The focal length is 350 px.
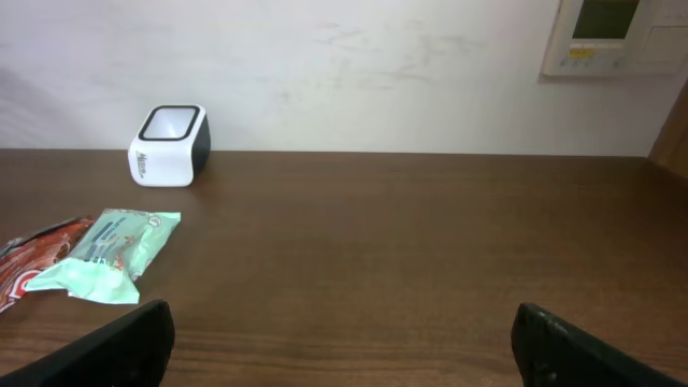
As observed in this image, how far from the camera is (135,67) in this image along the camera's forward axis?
56.2cm

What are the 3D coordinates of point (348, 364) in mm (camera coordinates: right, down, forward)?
(6, 133, 267)

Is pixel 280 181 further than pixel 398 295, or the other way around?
pixel 280 181

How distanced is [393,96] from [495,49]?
0.173 m

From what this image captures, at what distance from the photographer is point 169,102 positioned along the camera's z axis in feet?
1.938

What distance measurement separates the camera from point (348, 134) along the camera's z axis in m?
0.623

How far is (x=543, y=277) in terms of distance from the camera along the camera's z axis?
14.04 inches

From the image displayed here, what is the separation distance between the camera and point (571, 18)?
1.726 ft

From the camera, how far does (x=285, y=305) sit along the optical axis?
317mm

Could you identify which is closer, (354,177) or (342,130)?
(354,177)

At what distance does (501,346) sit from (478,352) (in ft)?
0.069

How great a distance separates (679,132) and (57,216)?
96.4cm

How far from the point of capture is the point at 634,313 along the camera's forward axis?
31.8 centimetres

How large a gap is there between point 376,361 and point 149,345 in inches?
8.73

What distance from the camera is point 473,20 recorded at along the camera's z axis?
20.92 inches

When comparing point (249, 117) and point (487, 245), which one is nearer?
point (487, 245)

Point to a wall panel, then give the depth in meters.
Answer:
(607, 38), 0.540 meters

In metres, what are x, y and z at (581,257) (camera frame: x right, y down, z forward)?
(0.270, 0.073, 0.388)
